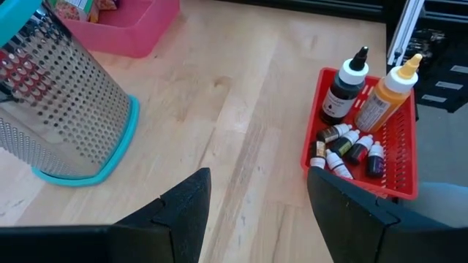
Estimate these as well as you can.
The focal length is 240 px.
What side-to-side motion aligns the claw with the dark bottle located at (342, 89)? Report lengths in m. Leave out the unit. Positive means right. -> +0.110
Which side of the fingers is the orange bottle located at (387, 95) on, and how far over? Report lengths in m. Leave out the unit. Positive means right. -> +0.156
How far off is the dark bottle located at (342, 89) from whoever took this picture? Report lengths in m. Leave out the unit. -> 0.268
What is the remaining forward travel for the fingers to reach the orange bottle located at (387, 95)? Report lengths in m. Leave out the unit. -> 0.162
